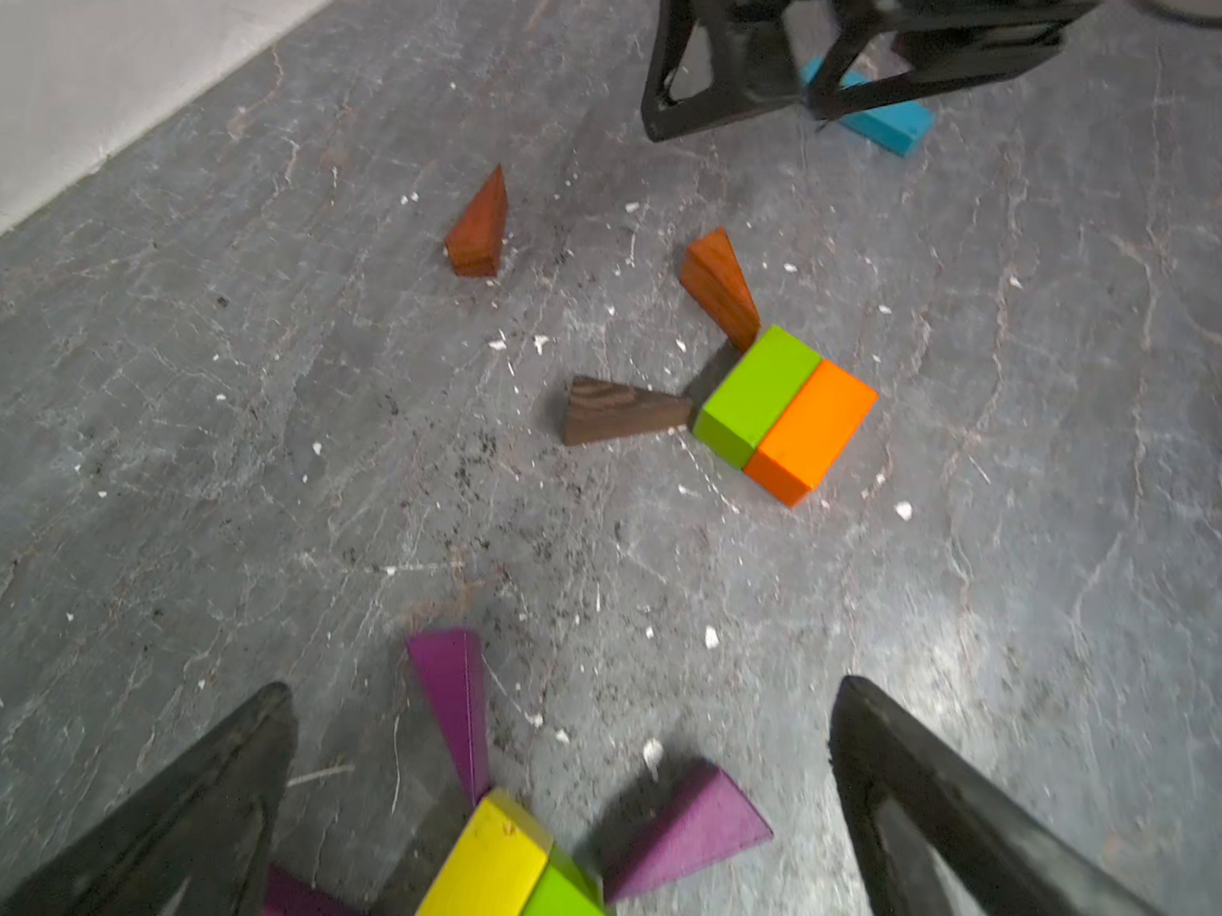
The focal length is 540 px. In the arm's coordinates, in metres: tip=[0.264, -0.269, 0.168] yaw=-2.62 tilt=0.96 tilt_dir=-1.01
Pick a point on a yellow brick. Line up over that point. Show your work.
Yellow brick: pixel (494, 862)
Going straight down, the gripper lands at: (584, 719)
Gap right in the image ~ -0.032 m
Gap up in the image ~ -0.042 m
Image right, in the arm's axes = (cos(yaw), sin(yaw)) = (cos(-2.62), sin(-2.62)) = (-0.867, -0.498)
Image up, in the arm's axes = (-sin(yaw), cos(yaw)) = (0.498, -0.867)
Move = gap right * image right + gap up * image up = -0.032 * (-0.867, -0.498) + (-0.042) * (0.498, -0.867) = (0.007, 0.052) m
New position = tip + move = (0.264, -0.269) + (0.007, 0.052) = (0.271, -0.217) m
Length of the move = sqrt(0.007**2 + 0.052**2) = 0.052 m
Lined up to begin with (within 0.02 m)? 0.052 >= 0.02, so no
